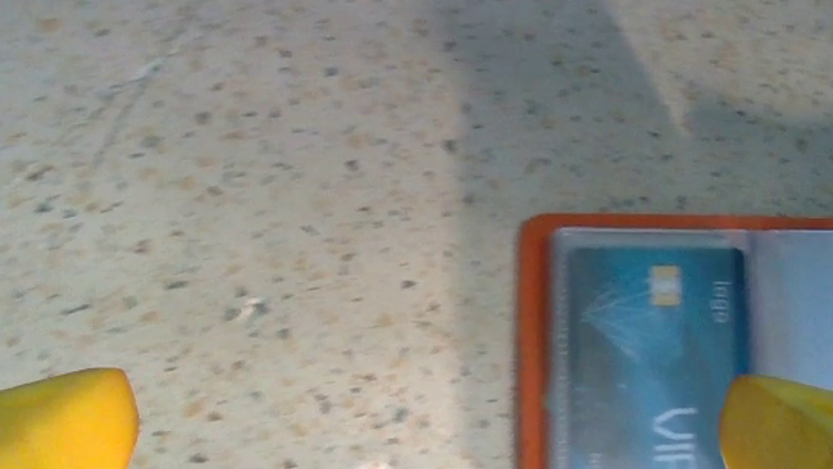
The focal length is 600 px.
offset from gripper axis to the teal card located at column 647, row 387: 6 cm right and 5 cm down.
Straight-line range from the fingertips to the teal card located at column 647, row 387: 9 cm.
